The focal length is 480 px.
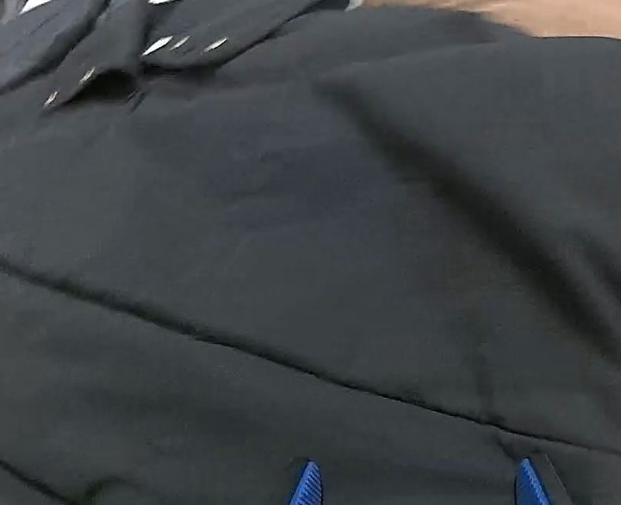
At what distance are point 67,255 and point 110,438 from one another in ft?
0.259

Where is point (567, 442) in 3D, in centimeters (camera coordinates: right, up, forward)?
(6.1, -4.5, 9.6)

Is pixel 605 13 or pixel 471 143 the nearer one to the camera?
pixel 471 143

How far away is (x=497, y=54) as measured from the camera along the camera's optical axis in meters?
0.143

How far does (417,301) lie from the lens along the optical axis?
4.97 inches

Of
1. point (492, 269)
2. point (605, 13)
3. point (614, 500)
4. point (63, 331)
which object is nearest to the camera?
point (614, 500)

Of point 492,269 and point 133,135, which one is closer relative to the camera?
point 492,269

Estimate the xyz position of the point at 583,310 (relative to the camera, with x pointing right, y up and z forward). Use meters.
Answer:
(0.069, -0.013, 0.105)

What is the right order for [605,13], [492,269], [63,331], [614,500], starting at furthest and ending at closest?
[605,13]
[63,331]
[492,269]
[614,500]

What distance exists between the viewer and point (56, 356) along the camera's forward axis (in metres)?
0.147

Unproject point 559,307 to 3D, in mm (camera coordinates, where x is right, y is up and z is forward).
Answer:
(64, -13, 110)

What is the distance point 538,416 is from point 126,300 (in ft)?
0.427

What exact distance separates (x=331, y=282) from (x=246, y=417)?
1.78 inches

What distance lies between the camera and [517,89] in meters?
0.135

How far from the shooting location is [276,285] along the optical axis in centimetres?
14.2

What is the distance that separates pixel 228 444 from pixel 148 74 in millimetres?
222

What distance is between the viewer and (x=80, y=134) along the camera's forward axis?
0.792 feet

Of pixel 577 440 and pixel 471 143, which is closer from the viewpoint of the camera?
pixel 577 440

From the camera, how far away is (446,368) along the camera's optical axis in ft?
0.376

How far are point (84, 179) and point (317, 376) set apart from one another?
0.512 feet

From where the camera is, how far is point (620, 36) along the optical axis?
0.173 meters

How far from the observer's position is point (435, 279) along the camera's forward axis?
0.418 ft

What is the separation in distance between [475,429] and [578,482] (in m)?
0.029
